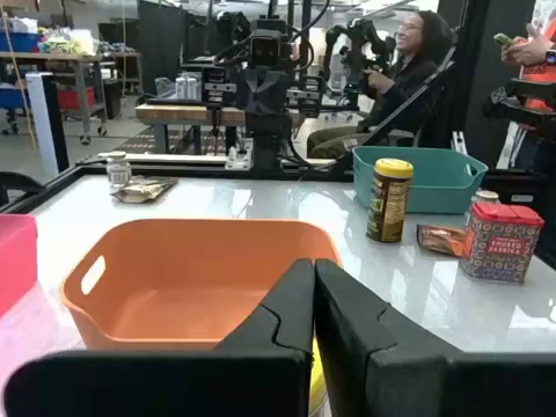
Which is the far one, the spot at pixel [476, 319] or the spot at pixel [269, 191]? Return JSON.
Answer: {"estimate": "spot at pixel [269, 191]"}
Please report the distance between the lens and the spot at pixel [9, 134]. Measure in cm. Return JSON.
Answer: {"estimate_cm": 469.5}
Check if the spot at pixel [103, 85] is closer to camera than the spot at pixel [2, 359]. Return JSON.
Answer: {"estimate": false}
What is the depth value of the spot at pixel [549, 335], in cm? Return JSON.
Answer: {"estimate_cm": 34.9}
distance camera the spot at pixel [428, 166]
Measure in cm. Return JSON.
Answer: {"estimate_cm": 70.0}
How far do you reckon the spot at pixel [103, 85] is from the spot at pixel [476, 319], in cm? Return JSON.
Answer: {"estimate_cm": 525.6}
Measure the straight-line distance from the spot at pixel [9, 134] to the spot at pixel [428, 166]. Measure in cm. Return JSON.
Answer: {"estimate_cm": 547.3}
